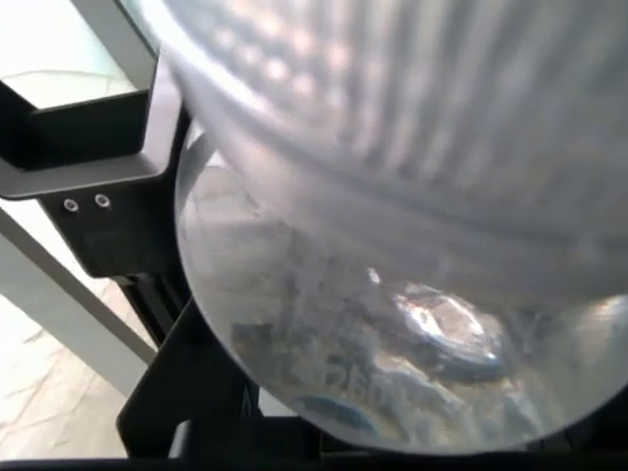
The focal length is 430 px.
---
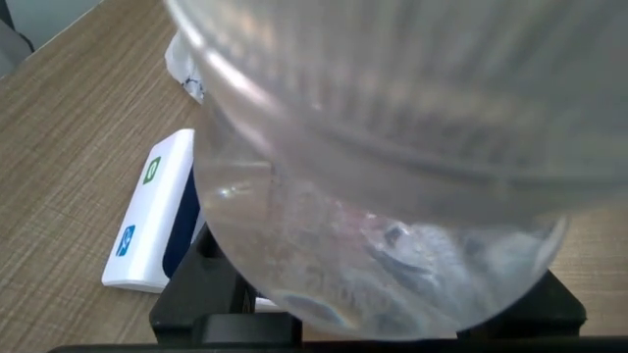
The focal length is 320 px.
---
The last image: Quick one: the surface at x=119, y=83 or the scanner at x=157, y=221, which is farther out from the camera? The surface at x=119, y=83.
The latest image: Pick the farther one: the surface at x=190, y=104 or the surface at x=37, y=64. The surface at x=190, y=104.
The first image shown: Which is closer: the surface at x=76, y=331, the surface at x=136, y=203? The surface at x=136, y=203.
